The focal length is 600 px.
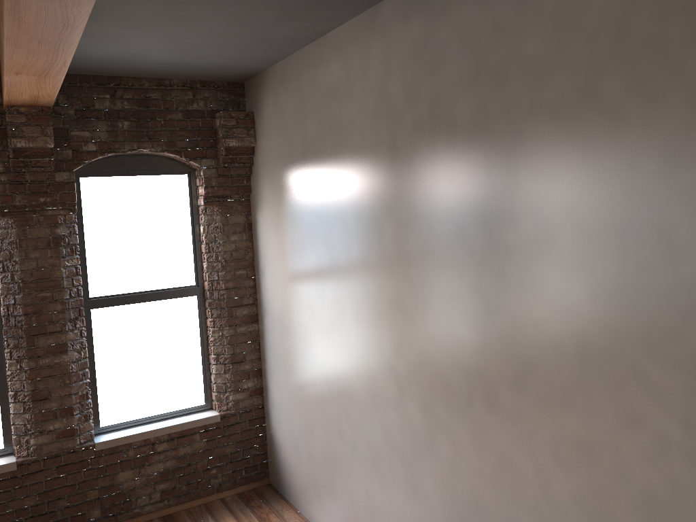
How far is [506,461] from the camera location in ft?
8.54

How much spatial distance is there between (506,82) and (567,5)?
380 millimetres

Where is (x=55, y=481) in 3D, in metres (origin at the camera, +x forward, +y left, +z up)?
(4.34, 2.11, -1.79)

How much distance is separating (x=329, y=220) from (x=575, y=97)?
1969 mm

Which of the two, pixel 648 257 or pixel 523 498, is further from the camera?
pixel 523 498

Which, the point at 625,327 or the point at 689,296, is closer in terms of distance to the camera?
the point at 689,296

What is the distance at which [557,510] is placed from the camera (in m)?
2.37

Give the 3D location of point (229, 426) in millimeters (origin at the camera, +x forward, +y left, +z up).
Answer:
(4975, 980, -1597)

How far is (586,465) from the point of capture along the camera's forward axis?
224 cm

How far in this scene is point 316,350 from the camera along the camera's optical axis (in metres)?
4.16

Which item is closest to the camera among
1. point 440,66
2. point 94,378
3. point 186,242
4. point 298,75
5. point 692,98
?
point 692,98

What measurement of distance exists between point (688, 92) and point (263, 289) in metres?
3.68

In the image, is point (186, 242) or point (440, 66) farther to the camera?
point (186, 242)

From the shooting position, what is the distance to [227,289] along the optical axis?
4.95 meters

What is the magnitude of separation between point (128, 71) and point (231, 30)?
1214 mm

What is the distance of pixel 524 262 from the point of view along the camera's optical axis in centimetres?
243

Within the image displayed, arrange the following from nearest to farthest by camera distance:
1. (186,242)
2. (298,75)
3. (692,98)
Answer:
(692,98), (298,75), (186,242)

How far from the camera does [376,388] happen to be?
3.51m

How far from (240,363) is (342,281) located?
1.71 metres

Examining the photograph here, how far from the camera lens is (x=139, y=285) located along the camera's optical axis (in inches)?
189

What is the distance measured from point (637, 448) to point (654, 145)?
40.0 inches

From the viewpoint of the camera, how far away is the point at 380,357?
11.3 feet

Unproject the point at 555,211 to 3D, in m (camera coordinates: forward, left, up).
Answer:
(2.27, -0.78, 0.08)
